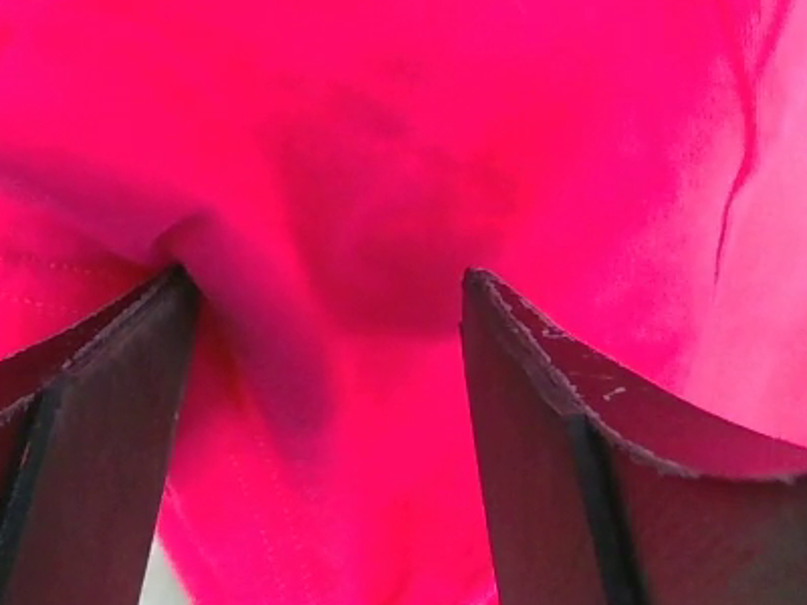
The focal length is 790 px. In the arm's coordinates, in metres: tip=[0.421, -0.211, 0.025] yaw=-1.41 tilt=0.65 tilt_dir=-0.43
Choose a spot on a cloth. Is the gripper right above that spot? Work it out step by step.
Cloth: at (327, 3)
Going straight down, the gripper lands at: (318, 276)
Offset right in the picture ≈ 0.004 m
Offset up in the picture ≈ 0.051 m
Picture right, in the arm's axes = (cos(yaw), sin(yaw)) = (cos(-1.41), sin(-1.41)) = (0.160, -0.987)
Picture up, in the arm's axes = (-sin(yaw), cos(yaw)) = (0.987, 0.160)
Move = offset right × picture right + offset up × picture up = 0.004 × (0.160, -0.987) + 0.051 × (0.987, 0.160) = (0.051, 0.004) m
Target = tip + move = (0.421, -0.211) + (0.051, 0.004) = (0.472, -0.207) m
Length of the move = √(0.051² + 0.004²) = 0.051 m
Lined up (within 0.02 m)? 0.051 ≥ 0.02, so no
